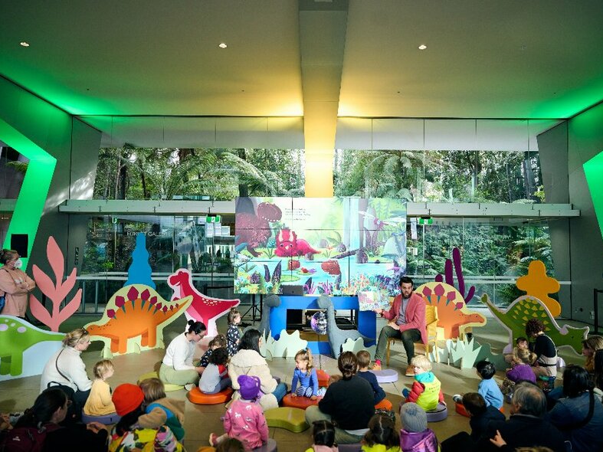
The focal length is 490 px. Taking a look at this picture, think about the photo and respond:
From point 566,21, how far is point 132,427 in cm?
744

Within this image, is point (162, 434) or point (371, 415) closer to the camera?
point (162, 434)

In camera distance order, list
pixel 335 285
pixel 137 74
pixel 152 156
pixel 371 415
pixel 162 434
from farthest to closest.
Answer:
pixel 152 156 → pixel 335 285 → pixel 137 74 → pixel 371 415 → pixel 162 434

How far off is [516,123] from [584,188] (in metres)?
2.40

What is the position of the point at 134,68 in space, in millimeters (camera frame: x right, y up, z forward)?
(-3096, 2922, 9090)

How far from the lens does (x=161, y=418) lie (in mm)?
3392

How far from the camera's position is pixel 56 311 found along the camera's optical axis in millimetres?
7653

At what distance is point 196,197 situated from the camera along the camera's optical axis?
1312 centimetres

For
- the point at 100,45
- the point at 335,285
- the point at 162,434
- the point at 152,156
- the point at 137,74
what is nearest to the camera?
the point at 162,434

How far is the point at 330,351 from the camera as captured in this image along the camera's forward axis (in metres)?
8.48

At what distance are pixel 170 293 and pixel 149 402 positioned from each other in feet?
34.9

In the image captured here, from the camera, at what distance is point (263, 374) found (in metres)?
5.41

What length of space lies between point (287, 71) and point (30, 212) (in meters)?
7.18

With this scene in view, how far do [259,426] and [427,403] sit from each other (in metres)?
1.94

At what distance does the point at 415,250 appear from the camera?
13.7 metres

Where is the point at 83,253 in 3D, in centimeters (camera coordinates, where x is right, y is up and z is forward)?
(-598, -75, 1346)

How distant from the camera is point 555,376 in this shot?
245 inches

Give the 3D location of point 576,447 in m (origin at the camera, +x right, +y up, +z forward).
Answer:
(2.27, -1.83, 3.95)

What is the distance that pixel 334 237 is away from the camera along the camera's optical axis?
11641 mm

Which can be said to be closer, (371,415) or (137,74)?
(371,415)

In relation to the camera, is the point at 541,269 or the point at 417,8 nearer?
the point at 417,8

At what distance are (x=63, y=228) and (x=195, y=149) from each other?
4.06 m

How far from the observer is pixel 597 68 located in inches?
343
